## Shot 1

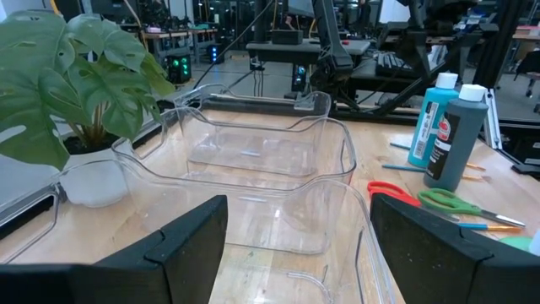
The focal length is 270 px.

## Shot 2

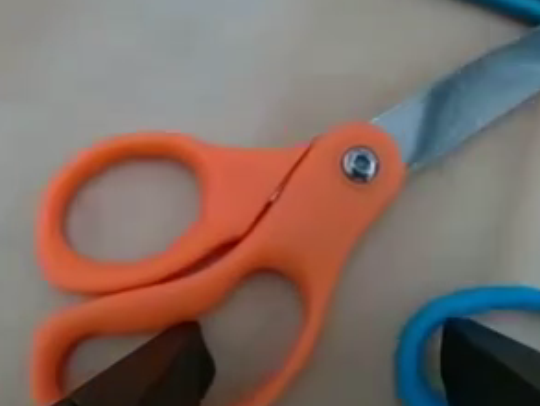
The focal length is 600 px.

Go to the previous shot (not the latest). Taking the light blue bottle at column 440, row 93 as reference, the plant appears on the left side in the photo.
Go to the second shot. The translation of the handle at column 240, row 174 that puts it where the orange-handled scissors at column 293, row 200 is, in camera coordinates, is 0.9 cm right, 0.4 cm down and 0.1 cm back.
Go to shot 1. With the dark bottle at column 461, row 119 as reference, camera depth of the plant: closer.
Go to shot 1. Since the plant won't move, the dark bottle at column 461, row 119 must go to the left in the image to meet it.
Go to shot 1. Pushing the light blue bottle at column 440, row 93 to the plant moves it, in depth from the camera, closer
